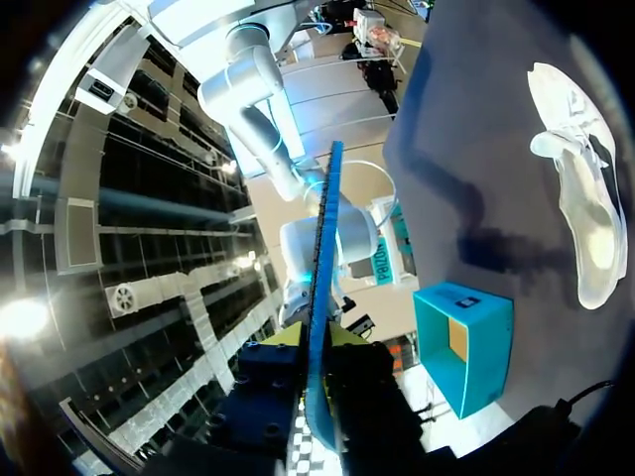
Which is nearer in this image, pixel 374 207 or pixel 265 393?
pixel 265 393

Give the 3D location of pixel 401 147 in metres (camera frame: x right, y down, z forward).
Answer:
(0.344, -0.384, 0.729)

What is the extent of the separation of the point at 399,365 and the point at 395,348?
0.457 meters

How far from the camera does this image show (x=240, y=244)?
6.287 meters

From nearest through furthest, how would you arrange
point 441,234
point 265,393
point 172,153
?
point 265,393, point 441,234, point 172,153

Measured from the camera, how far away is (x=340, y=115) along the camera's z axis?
81.58 inches

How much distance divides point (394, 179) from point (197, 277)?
4707 mm

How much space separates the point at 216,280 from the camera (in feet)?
15.984

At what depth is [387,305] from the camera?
2.439m

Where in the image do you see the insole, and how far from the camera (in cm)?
[320,328], 8.6 cm

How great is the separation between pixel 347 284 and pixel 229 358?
402.9 cm

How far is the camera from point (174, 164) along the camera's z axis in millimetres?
3922

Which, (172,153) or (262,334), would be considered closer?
(172,153)

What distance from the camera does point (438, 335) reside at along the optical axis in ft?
2.098

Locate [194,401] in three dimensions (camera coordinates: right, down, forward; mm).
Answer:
(-2505, 3287, 2870)

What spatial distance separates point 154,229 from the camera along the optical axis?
3409 mm

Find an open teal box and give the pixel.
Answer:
[477, 366]

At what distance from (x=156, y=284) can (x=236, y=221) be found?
10.335 feet

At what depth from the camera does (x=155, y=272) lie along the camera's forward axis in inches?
128.71
